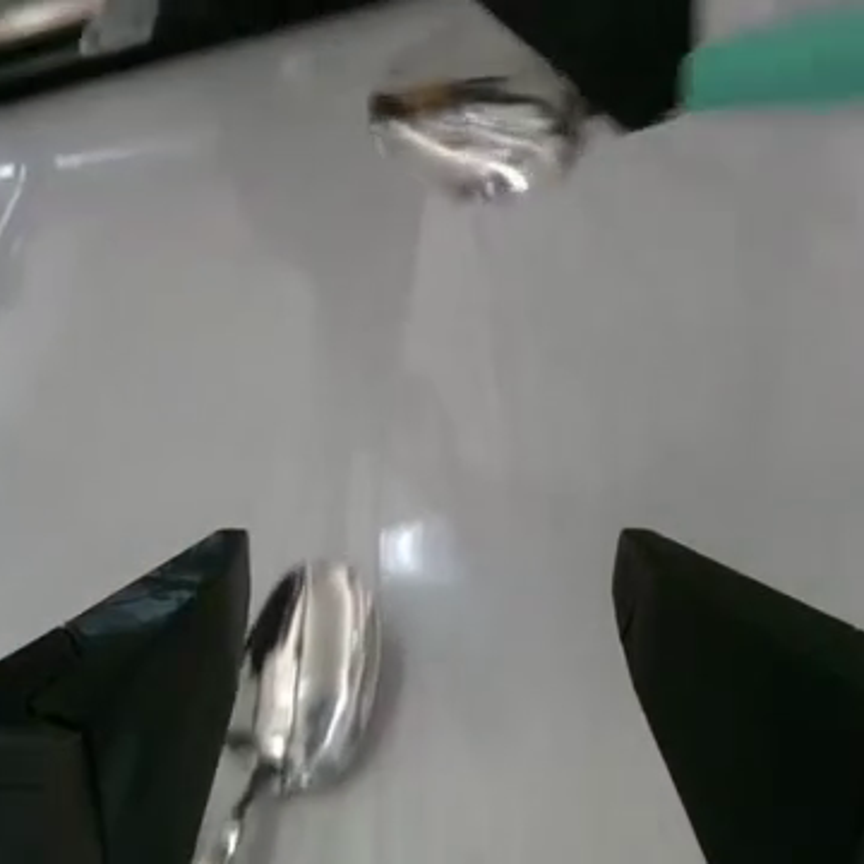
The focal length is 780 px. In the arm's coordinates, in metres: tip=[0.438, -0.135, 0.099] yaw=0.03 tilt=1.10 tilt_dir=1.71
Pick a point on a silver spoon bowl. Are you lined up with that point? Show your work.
Silver spoon bowl: at (310, 673)
Going straight down, the gripper lands at: (494, 799)
Error right in the picture: about -0.043 m
Error up in the picture: about 0.031 m
Picture right, in the arm's axes = (cos(yaw), sin(yaw)) = (cos(0.03), sin(0.03)) = (1.000, 0.030)
Picture up, in the arm's axes = (-sin(yaw), cos(yaw)) = (-0.030, 1.000)
Move = error right * picture right + error up * picture up = -0.043 * (1.000, 0.030) + 0.031 * (-0.030, 1.000) = (-0.044, 0.030) m
New position = tip + move = (0.438, -0.135) + (-0.044, 0.030) = (0.394, -0.105) m
Distance to move = sqrt((-0.044)^2 + 0.030^2) = 0.053 m
Lined up (within 0.02 m)? 0.053 >= 0.02, so no
